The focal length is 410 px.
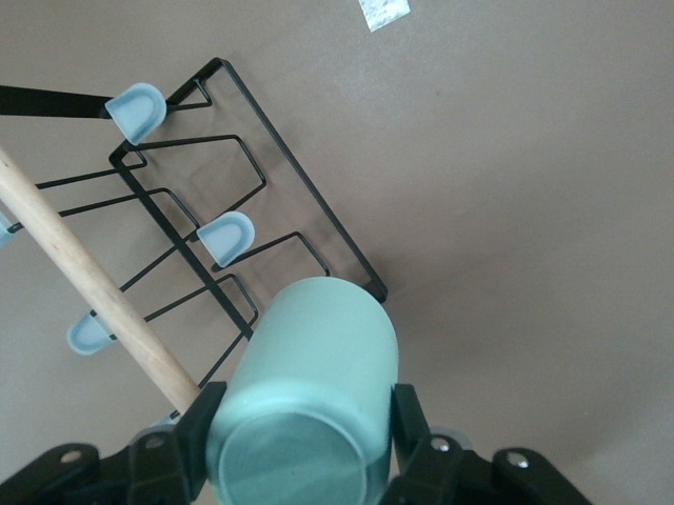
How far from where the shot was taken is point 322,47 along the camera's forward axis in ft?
0.965

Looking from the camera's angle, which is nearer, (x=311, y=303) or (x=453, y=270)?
(x=311, y=303)

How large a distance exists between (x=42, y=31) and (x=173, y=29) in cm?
11.5

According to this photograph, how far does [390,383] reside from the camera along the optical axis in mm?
151

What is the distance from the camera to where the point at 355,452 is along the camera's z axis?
122mm

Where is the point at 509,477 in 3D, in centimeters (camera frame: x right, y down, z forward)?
(4.1, 5.4, 9.8)

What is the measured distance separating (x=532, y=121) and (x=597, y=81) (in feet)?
0.150

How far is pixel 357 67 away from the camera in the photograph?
294 mm

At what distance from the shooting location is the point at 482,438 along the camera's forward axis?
0.370m

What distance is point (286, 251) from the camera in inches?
13.74

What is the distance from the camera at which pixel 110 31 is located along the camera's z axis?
318mm

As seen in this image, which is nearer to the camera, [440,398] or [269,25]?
[269,25]

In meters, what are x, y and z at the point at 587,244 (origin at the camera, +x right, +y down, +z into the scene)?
(0.185, -0.007, 0.302)

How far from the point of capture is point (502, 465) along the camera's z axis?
10.2 centimetres

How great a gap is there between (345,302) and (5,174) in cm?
15.9

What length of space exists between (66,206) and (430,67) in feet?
1.121

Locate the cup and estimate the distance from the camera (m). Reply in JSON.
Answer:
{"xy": [317, 400], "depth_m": 0.122}
